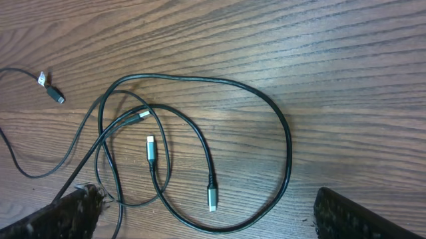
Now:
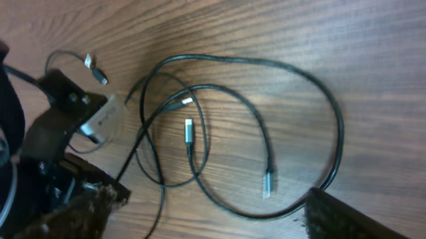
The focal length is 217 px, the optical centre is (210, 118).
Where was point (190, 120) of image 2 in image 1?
[151, 137]
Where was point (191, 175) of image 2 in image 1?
[155, 193]
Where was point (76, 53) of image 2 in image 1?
[29, 71]
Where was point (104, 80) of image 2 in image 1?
[61, 99]
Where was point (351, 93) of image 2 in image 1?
[297, 107]
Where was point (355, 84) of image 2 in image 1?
[299, 99]
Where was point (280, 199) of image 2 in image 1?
[242, 210]
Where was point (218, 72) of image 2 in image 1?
[177, 90]
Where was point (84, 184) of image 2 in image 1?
moved
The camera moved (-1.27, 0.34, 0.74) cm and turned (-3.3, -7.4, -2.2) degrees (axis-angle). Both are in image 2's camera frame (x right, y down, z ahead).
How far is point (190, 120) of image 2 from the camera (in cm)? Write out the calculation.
Match in image 1: (151, 137)
Lens distortion: small
With the camera's turn undone = (151, 137) rotated by (3.3, 7.4, 2.2) degrees = (180, 122)
Parallax in x = 180 - 190 = -10 px
Pixels from centre = 180 - 210 = -30 px
Depth = (focal length · move right - pixels from centre · move ahead) / parallax = (217 · (-1.27) - (-30) · 0.74) / (-10) = (-275.59 - (-22.2)) / (-10) = -253.39 / (-10) = 25.3 cm
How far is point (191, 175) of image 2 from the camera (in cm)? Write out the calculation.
Match in image 1: (155, 193)
Lens distortion: small
With the camera's turn undone = (155, 193) rotated by (3.3, 7.4, 2.2) degrees = (182, 176)
Parallax in x = 182 - 191 = -9 px, too small to triangulate
Estimated depth ≈ 27.6 cm
